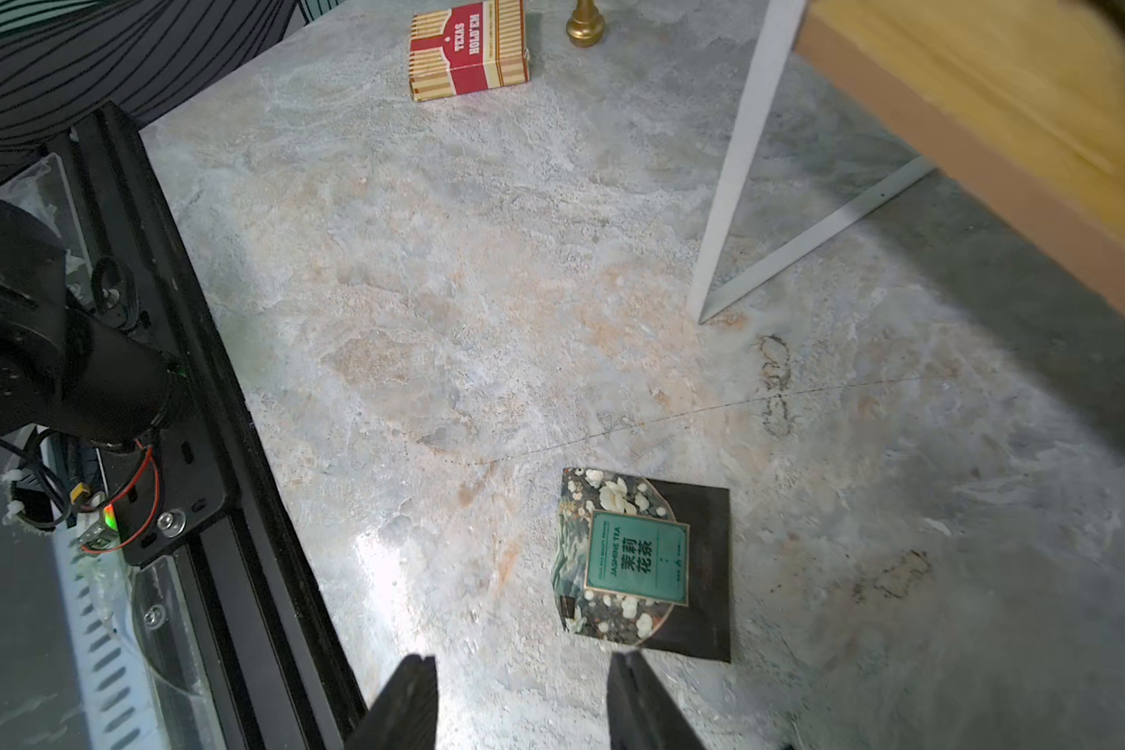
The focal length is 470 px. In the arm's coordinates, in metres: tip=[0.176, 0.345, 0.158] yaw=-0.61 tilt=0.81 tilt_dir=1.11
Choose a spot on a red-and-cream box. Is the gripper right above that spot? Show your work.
Red-and-cream box: at (466, 49)
Spot straight below the gripper: (559, 624)
Gap right in the picture: about -0.058 m
Gap up in the picture: about 0.364 m
Picture right, in the arm's axes = (cos(yaw), sin(yaw)) = (cos(-0.61), sin(-0.61)) = (0.820, -0.573)
Picture up, in the arm's axes = (-sin(yaw), cos(yaw)) = (0.573, 0.820)
Move = gap right * picture right + gap up * picture up = -0.058 * (0.820, -0.573) + 0.364 * (0.573, 0.820) = (0.161, 0.332) m
Goal = tip + move = (0.176, 0.345) + (0.161, 0.332) = (0.337, 0.677) m
Length of the move = sqrt(0.161^2 + 0.332^2) = 0.369 m
Lined up (within 0.02 m)? 0.369 >= 0.02, so no
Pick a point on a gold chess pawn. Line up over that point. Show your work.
Gold chess pawn: at (581, 29)
Spot straight below the gripper: (559, 624)
Gap right in the picture: about 0.026 m
Gap up in the picture: about 0.375 m
Picture right, in the arm's axes = (cos(yaw), sin(yaw)) = (cos(-0.61), sin(-0.61)) = (0.820, -0.573)
Picture up, in the arm's axes = (-sin(yaw), cos(yaw)) = (0.573, 0.820)
Move = gap right * picture right + gap up * picture up = 0.026 * (0.820, -0.573) + 0.375 * (0.573, 0.820) = (0.236, 0.293) m
Goal = tip + move = (0.176, 0.345) + (0.236, 0.293) = (0.412, 0.638) m
Length of the move = sqrt(0.236^2 + 0.293^2) = 0.376 m
Lined up already (within 0.02 m)? 0.376 >= 0.02, so no
